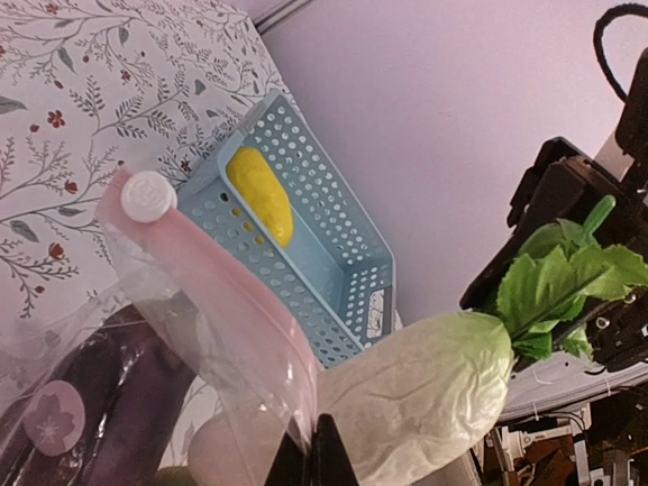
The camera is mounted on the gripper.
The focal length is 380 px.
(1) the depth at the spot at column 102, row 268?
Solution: 242 mm.
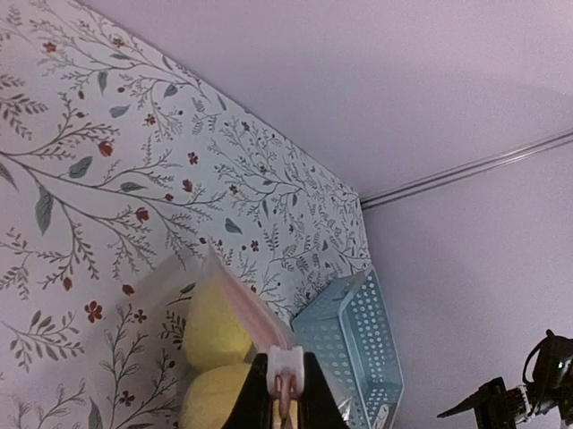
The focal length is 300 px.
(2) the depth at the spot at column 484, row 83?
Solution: 451 mm.
